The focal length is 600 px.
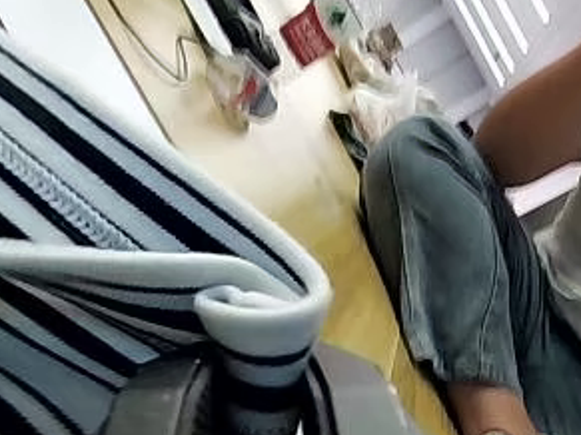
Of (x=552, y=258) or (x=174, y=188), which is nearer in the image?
(x=174, y=188)

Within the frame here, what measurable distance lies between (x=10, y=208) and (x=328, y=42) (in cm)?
70.8

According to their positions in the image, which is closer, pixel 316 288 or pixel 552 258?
pixel 316 288

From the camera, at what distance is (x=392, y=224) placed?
0.766 m

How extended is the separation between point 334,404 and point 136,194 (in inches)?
2.06

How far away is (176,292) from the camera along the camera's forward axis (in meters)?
0.088

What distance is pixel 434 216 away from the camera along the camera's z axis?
0.742 m

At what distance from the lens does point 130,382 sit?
0.247ft

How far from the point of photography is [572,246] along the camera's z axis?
853mm

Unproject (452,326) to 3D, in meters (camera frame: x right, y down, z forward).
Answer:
(0.188, 0.127, 0.701)

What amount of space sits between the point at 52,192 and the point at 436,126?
2.471 feet

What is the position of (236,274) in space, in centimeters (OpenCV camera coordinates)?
(-0.8, 0.8, 8.7)

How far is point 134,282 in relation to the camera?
0.087m

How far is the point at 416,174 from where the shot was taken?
0.766m

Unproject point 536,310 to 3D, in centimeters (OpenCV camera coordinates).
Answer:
(32.8, 12.5, 81.5)

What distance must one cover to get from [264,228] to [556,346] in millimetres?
828

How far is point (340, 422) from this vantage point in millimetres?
67

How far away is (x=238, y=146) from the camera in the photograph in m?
0.492

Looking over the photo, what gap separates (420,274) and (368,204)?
13.1 centimetres

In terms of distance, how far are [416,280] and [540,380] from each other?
240mm
